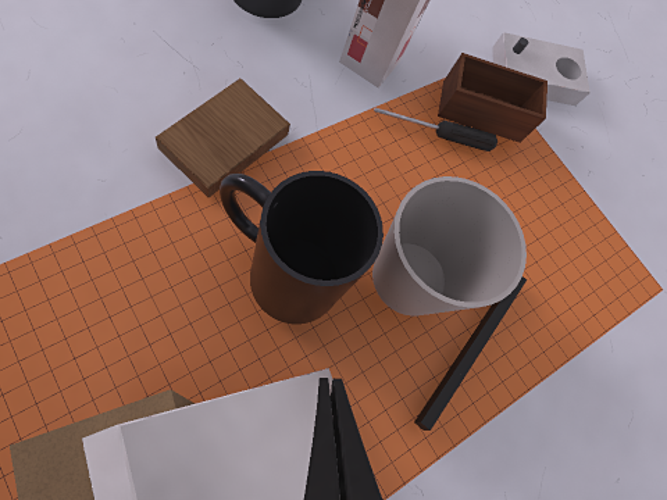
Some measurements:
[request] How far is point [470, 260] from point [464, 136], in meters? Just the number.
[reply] 0.12
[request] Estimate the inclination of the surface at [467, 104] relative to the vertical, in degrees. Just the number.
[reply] 0
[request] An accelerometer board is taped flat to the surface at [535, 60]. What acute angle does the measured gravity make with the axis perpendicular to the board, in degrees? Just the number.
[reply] 0
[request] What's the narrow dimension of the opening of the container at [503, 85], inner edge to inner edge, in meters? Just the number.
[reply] 0.03
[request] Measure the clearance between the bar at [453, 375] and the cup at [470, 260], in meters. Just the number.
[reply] 0.03
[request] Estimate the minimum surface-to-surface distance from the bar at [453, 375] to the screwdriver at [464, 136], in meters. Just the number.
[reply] 0.11
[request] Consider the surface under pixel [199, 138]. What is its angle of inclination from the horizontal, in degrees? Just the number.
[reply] 0
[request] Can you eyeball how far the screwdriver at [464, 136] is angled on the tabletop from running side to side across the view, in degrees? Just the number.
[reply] 11
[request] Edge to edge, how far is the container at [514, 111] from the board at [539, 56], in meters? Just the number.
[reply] 0.01
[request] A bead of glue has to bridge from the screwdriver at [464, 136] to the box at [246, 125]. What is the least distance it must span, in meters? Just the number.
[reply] 0.08
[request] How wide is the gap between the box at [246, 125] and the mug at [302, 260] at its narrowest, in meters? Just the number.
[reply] 0.03
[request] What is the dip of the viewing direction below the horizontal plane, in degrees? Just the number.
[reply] 66
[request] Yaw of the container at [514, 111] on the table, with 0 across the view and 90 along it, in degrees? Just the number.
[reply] 13
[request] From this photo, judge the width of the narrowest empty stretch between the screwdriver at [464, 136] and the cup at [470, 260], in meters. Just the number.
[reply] 0.10
